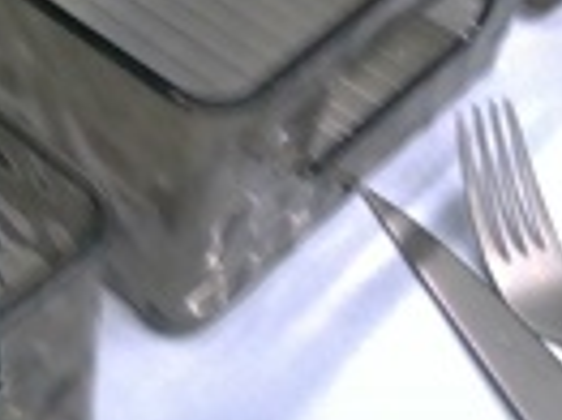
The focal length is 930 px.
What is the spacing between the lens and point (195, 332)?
0.723 feet

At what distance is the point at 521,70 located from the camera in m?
0.30

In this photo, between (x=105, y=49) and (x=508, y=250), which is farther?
(x=508, y=250)

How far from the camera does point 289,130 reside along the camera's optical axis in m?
0.19

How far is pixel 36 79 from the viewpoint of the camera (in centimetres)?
18.5

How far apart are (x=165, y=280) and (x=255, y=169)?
3.6 centimetres

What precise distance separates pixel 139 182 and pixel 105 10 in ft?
0.40

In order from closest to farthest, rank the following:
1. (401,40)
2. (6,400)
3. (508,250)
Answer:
(6,400) < (401,40) < (508,250)

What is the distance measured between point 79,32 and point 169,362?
3.28 inches

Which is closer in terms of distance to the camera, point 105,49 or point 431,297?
point 105,49

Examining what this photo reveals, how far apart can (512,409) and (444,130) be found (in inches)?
3.54

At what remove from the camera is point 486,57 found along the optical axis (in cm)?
28.2

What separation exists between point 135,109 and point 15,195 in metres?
0.03

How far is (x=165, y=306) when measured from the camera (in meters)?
0.21

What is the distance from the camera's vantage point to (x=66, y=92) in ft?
0.59

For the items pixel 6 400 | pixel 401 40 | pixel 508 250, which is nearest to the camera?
pixel 6 400

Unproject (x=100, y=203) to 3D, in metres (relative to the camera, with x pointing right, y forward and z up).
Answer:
(-0.028, 0.143, 0.001)

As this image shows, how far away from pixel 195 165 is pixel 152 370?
2.49 inches

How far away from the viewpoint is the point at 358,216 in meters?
0.25

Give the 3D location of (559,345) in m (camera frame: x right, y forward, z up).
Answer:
(0.067, 0.233, -0.033)

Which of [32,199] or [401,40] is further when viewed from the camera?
[401,40]

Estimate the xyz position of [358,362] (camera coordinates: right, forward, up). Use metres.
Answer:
(0.018, 0.223, -0.036)

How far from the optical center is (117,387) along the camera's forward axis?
0.681 ft
